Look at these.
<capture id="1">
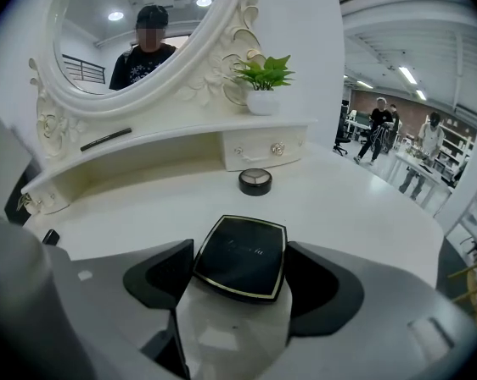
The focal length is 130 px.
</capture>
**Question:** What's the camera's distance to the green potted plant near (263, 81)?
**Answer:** 18.2 centimeters.

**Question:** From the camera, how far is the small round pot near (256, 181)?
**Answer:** 17.4 centimeters.

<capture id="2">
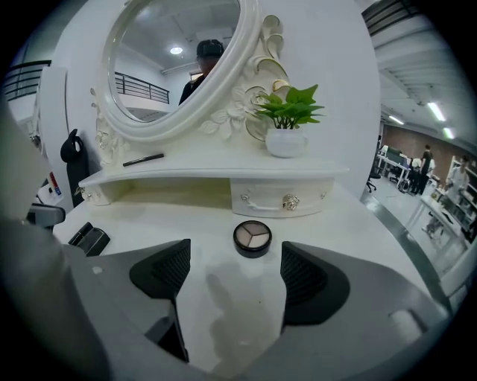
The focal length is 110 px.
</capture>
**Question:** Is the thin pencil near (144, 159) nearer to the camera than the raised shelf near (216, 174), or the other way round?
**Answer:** The raised shelf.

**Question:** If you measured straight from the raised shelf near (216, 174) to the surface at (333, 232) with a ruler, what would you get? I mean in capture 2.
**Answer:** 19.5 centimeters.

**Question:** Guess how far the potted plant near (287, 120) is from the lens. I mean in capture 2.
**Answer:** 14.9 centimeters.

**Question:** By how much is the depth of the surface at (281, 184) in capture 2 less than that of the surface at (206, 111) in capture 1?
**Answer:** 10.1 centimeters.

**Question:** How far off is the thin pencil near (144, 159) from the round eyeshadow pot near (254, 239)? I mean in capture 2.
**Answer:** 33.1 centimeters.

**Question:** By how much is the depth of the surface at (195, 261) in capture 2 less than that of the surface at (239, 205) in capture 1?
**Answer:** 4.3 centimeters.

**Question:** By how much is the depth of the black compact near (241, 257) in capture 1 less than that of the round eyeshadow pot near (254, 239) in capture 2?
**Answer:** 2.8 centimeters.

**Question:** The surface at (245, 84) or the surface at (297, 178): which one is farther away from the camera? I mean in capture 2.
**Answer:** The surface at (245, 84).

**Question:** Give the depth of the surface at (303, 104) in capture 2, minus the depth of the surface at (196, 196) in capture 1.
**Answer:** -7.0 centimeters.

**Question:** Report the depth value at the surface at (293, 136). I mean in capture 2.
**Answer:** 14.3 centimeters.

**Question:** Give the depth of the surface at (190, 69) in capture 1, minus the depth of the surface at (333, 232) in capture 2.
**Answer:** 4.7 centimeters.

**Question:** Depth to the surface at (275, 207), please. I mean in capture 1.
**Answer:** 15.7 centimeters.

